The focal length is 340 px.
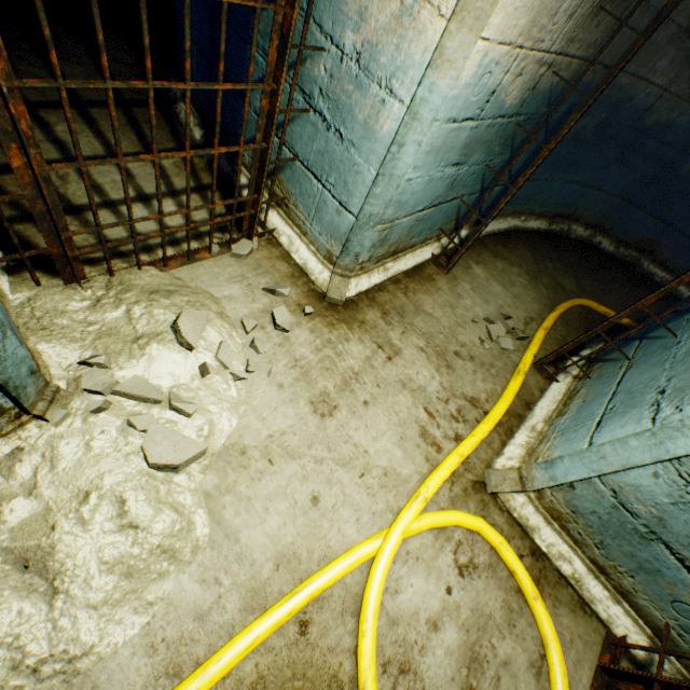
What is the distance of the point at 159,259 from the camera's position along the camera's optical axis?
213 cm

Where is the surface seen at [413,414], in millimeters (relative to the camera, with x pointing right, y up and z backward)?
(454, -461, -2289)

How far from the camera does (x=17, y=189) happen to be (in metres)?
2.12

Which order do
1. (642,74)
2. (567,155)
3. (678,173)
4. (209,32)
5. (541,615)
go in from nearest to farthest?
(541,615)
(209,32)
(642,74)
(567,155)
(678,173)

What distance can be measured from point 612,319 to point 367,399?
1.82 metres

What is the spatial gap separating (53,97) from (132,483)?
3.04m

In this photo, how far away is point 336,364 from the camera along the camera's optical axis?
228 centimetres

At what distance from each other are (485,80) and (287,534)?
2.40 meters

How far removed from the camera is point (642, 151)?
3.78 meters

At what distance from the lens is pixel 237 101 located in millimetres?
2438

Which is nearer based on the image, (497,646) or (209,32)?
(497,646)

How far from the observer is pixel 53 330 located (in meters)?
1.66

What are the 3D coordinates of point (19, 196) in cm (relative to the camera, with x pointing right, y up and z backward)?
(-133, 61, -141)

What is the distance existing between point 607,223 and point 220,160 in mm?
4877

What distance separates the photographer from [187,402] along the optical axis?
1.71 m

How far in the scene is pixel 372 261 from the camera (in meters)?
2.59

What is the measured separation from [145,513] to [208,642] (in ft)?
1.86

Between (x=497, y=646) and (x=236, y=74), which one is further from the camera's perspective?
(x=236, y=74)

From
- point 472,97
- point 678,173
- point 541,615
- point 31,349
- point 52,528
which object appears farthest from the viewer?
point 678,173

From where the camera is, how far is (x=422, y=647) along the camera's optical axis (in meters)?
1.63

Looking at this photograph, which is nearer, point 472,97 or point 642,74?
point 472,97

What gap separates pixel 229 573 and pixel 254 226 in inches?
79.2

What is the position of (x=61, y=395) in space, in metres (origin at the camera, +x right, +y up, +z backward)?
(-1.24, -0.22, -1.51)
